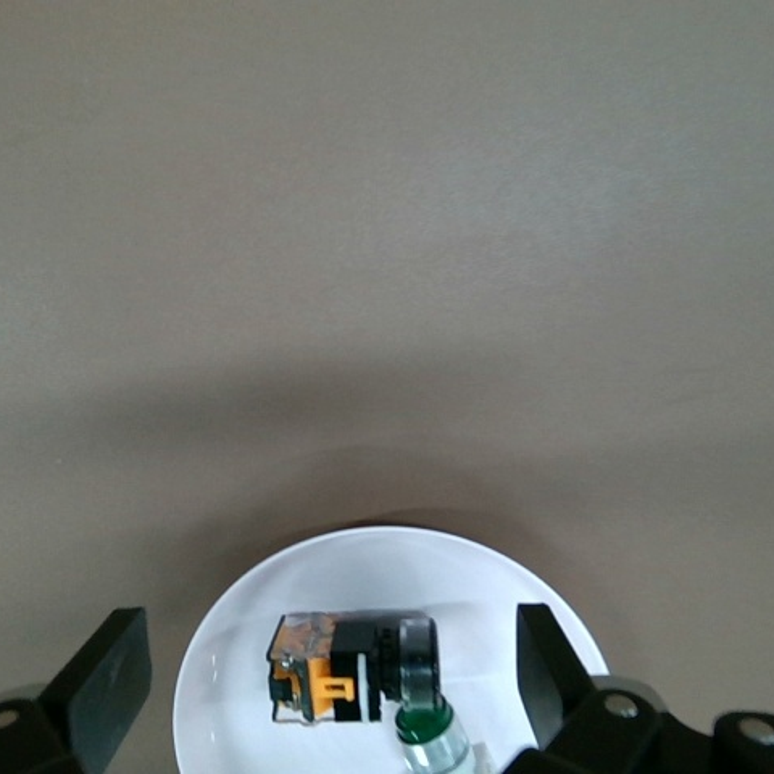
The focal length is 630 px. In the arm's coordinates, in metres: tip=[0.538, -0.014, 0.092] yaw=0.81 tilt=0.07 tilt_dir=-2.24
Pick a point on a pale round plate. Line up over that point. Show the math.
Pale round plate: pixel (371, 568)
Going straight down, the gripper lands at: (362, 502)
Error right in the picture ≈ 0.004 m
Error up in the picture ≈ -0.026 m
Picture right, in the arm's axes = (cos(yaw), sin(yaw)) = (cos(0.81), sin(0.81)) = (0.689, 0.724)
Picture up, in the arm's axes = (-sin(yaw), cos(yaw)) = (-0.724, 0.689)
Move = error right × picture right + error up × picture up = 0.004 × (0.689, 0.724) + (-0.026) × (-0.724, 0.689) = (0.022, -0.015) m
Target = tip + move = (0.538, -0.014) + (0.022, -0.015) = (0.560, -0.029) m
Distance to move = √(0.022² + (-0.015)²) = 0.027 m
Lined up before the move (within 0.02 m)? 0.027 ≥ 0.02, so no
